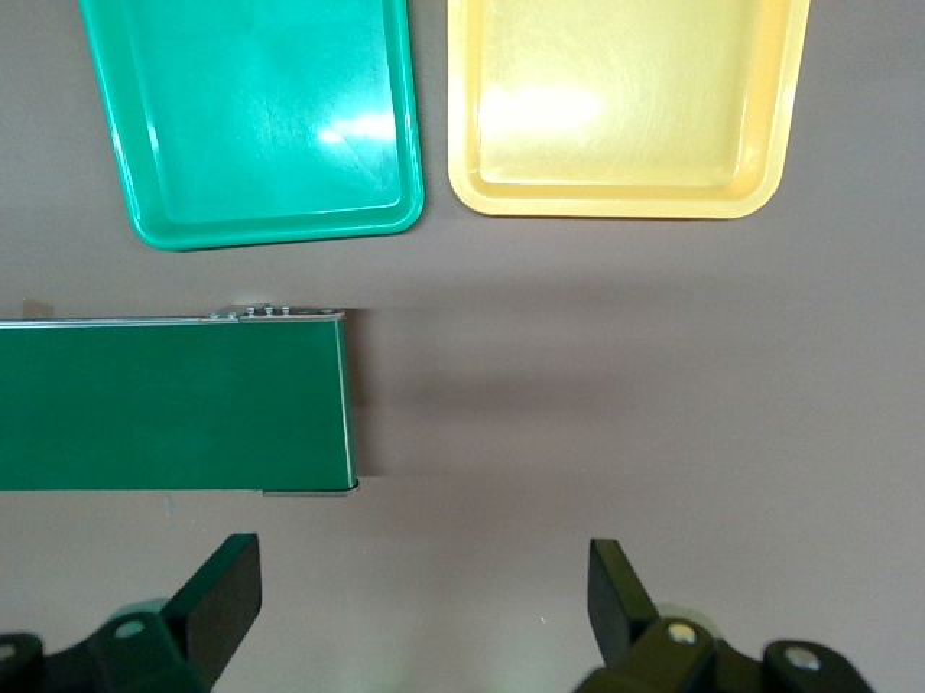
### Distance from the jaw tips to the yellow tray @ (x=596, y=107) along the approach axis?
The yellow tray @ (x=596, y=107) is 317 mm ahead.

### do i go right to grab the yellow tray @ (x=596, y=107)?
yep

### side-to-side offset of the green tray @ (x=262, y=116) from fingertips
Best guess: 158 mm left.

### Moving forward 190 mm along where it's aimed, does the hand stay short of the green tray @ (x=262, y=116)?
yep

### To point my fingers straight at the yellow tray @ (x=596, y=107), up or down in my image?
Go up.

